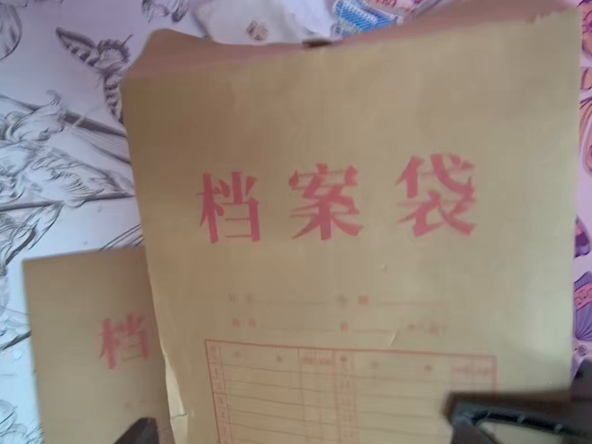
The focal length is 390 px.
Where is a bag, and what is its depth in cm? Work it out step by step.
Location: (345, 256)
Edge pixels: (159, 322), (571, 268)
Apparent span = sqrt((571 - 159)**2 + (322 - 268)**2) = 416 px
Actual span ~ 18.7 cm
Depth = focal length * actual span / apparent span = 390 * 18.7 / 416 = 17.5 cm
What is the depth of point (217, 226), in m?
0.178
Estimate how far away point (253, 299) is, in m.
0.184
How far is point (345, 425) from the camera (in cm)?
18.8
